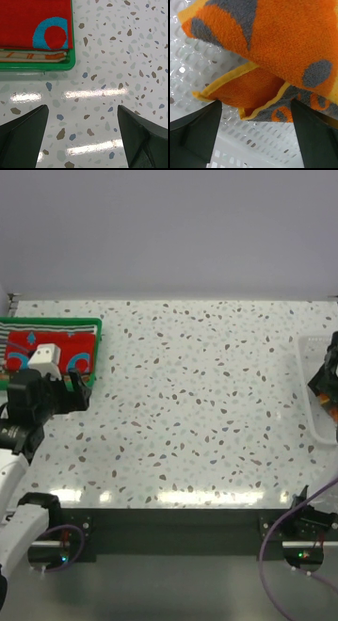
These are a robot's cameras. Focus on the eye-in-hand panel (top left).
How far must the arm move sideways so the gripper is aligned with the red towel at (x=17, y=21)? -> I'd say 11.9 cm to the left.
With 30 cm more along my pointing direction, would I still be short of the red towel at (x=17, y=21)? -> nope
